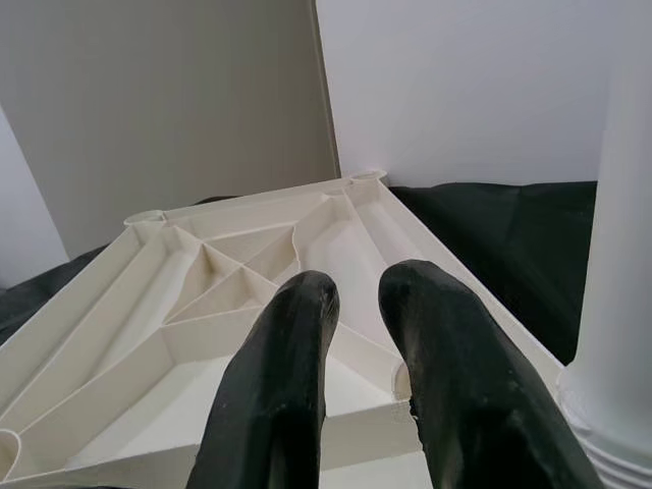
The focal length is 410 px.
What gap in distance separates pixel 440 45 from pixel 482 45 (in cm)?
4.9

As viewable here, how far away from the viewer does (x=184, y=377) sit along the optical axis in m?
0.298

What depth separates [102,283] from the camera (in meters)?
0.416

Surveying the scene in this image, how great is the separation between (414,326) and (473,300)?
13mm

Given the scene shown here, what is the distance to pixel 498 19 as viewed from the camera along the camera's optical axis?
45.7 cm

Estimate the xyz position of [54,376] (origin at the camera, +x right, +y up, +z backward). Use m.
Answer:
(-0.196, -0.099, -0.295)

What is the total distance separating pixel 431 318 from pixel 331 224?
48.5cm

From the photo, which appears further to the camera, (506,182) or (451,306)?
(506,182)

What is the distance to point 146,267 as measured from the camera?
1.523 ft

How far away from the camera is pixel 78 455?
243 mm

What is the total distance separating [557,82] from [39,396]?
557mm

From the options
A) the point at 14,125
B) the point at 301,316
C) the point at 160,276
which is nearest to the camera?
the point at 301,316

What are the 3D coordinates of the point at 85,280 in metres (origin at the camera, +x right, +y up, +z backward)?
(-0.233, -0.040, -0.396)

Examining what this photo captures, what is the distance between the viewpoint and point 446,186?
21.22 inches

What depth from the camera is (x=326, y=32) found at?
56.8 centimetres

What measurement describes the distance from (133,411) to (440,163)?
439 millimetres

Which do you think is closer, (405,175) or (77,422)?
(77,422)

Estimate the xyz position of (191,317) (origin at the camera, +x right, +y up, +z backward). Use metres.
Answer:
(-0.106, -0.061, -0.322)

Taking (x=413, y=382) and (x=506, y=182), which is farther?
(x=506, y=182)

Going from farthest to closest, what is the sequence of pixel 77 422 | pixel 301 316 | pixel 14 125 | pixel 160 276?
pixel 14 125
pixel 160 276
pixel 77 422
pixel 301 316

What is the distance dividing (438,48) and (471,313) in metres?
0.506

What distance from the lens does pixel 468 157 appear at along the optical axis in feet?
1.700

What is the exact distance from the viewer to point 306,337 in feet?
0.225
